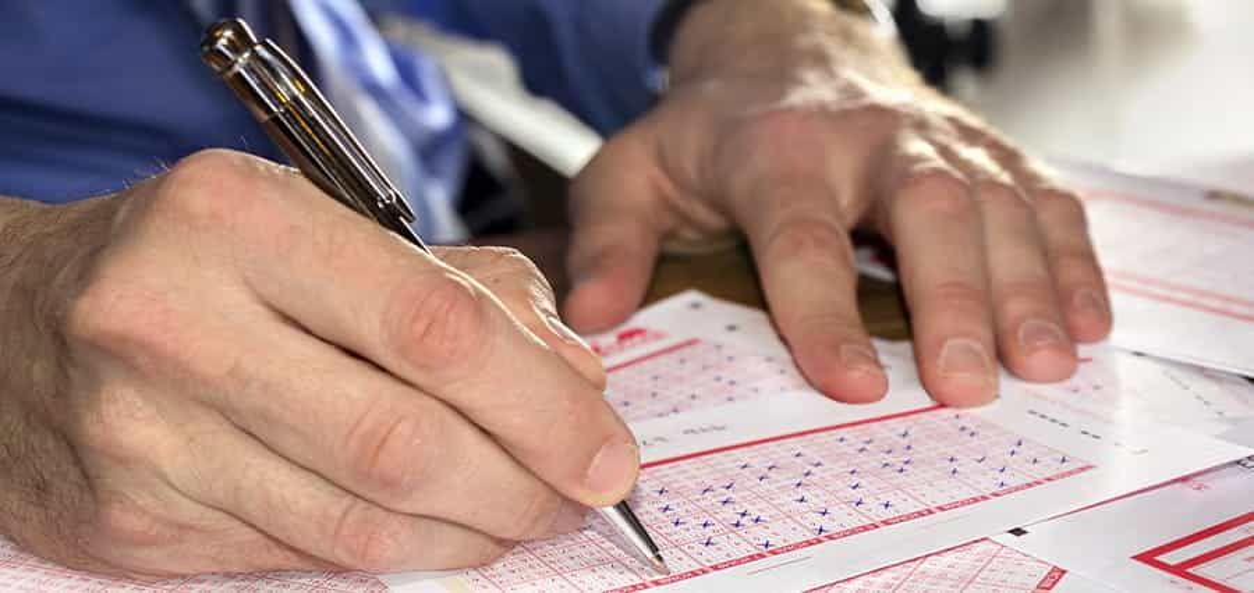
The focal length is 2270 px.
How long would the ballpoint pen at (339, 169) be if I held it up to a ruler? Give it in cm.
13
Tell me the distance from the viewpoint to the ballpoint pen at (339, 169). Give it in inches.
16
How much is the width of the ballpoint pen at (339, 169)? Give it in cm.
1
